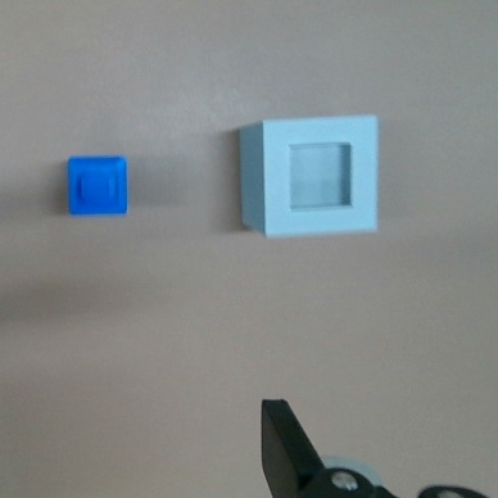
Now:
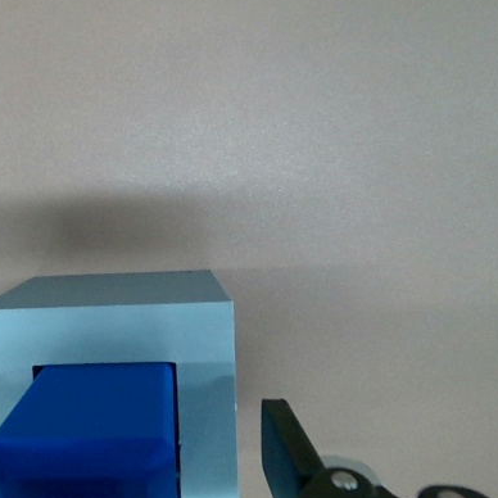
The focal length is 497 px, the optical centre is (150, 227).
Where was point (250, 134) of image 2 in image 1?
[367, 56]
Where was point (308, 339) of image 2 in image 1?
[392, 169]
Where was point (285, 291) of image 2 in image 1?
[381, 143]
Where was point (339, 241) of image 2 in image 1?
[410, 116]
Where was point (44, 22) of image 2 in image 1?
out of view
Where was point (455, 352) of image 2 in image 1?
[465, 177]
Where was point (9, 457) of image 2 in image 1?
moved
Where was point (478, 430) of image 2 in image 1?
[474, 218]
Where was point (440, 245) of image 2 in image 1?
[462, 119]
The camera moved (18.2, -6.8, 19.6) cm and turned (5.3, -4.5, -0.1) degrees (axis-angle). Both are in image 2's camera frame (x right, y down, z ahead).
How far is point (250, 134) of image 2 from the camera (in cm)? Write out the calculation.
In image 1: (367, 56)
Lens distortion: small
Corrected for the turn = (367, 56) rotated by (-5.3, 4.5, 0.1) degrees = (409, 101)
Parallax in x = 409 − 250 = 159 px
Pixels from centre = 409 − 150 = 259 px
Depth = (focal length × move right − pixels from centre × move ahead) / parallax = (497 × 18.2 − 259 × 19.6) / 159 = (9045.4 − 5076.4) / 159 = 3969 / 159 = 25.0 cm
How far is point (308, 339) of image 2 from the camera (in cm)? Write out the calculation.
In image 1: (392, 169)
Lens distortion: small
Corrected for the turn = (392, 169) rotated by (-5.3, 4.5, 0.1) degrees = (441, 214)
Parallax in x = 441 − 308 = 133 px
Pixels from centre = 441 − 150 = 291 px
Depth = (focal length × move right − pixels from centre × move ahead) / parallax = (497 × 18.2 − 291 × 19.6) / 133 = (9045.4 − 5703.6) / 133 = 3341.8 / 133 = 25.1 cm
